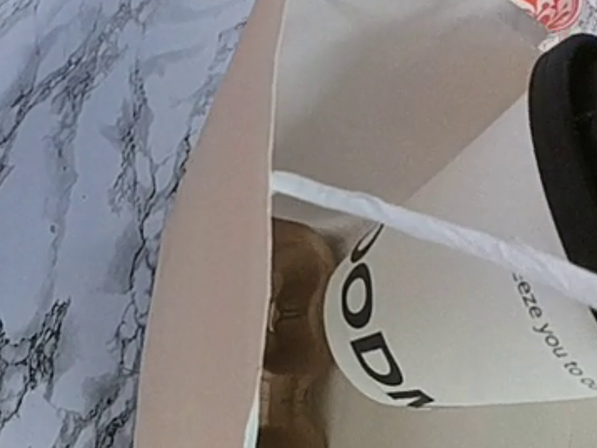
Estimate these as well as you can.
(1) camera to the takeout coffee cup at column 461, row 323 distance pls
Solution: About 12.7 centimetres
(2) Is the point at column 42, row 139 more remote from the camera than the point at column 386, row 447?
Solution: Yep
(3) Estimate the true distance between the point at column 297, row 328 and the takeout coffee cup at column 461, row 323.
Solution: About 21.5 centimetres
(4) Next, the distance between the point at column 105, row 0 and the point at column 42, row 139.
Solution: About 14.2 centimetres
(5) Which one is more in the foreground, the point at column 54, row 267 or the point at column 105, row 0?
Solution: The point at column 54, row 267
(6) Depth estimate for the point at column 104, row 224, please.
Solution: About 39.2 centimetres
(7) Tell me how far into the scene the point at column 297, row 328 sits, measured from the camera.
Solution: About 33.6 centimetres
(8) Estimate the distance from the camera to the point at column 25, row 328.
Solution: About 36.6 centimetres
